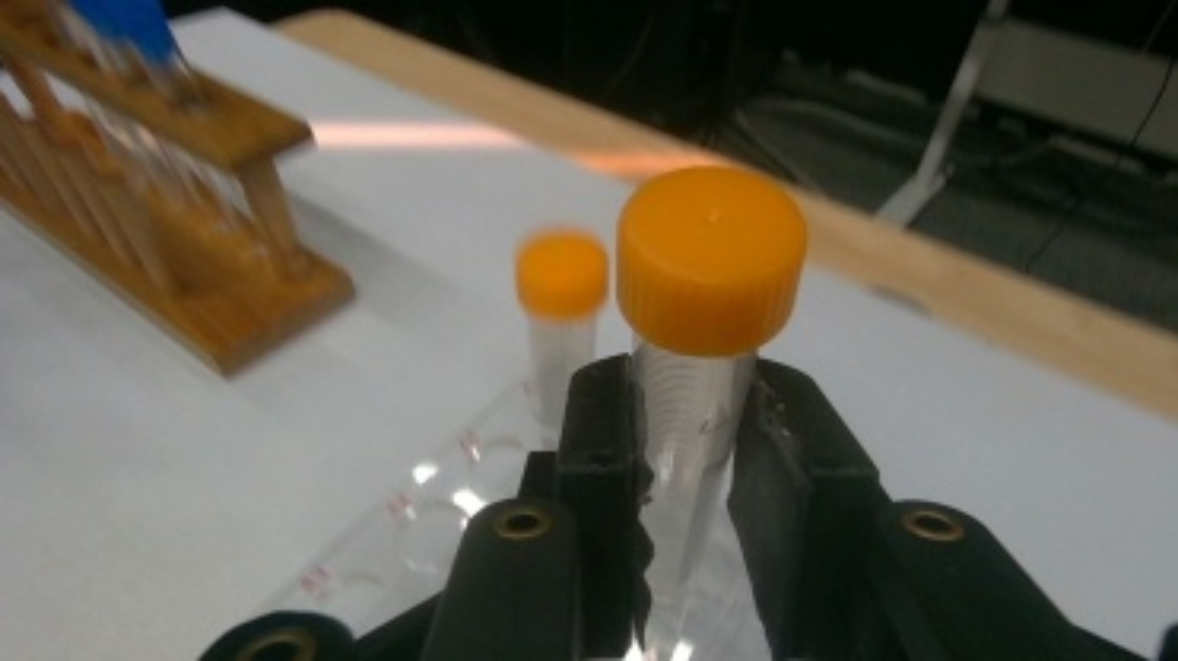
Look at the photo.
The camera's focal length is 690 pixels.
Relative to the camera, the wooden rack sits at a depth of thirty-four centimetres.
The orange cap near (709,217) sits six centimetres from the camera.
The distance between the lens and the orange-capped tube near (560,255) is fifteen centimetres.
